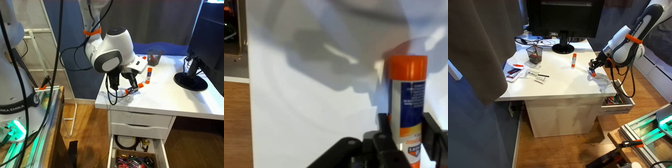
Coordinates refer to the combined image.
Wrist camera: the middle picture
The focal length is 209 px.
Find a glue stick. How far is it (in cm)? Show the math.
Pixel: (410, 97)
Edge pixels: (388, 112), (422, 114)
Apparent size = √((422 - 388)² + (114 - 112)²) = 34 px
True size ≈ 2.5 cm
Distance from the camera = focal length · true size / apparent size = 209 · 2.5 / 34 = 15.4 cm
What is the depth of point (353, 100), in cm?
18.4
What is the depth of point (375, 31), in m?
0.152
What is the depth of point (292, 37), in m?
0.141
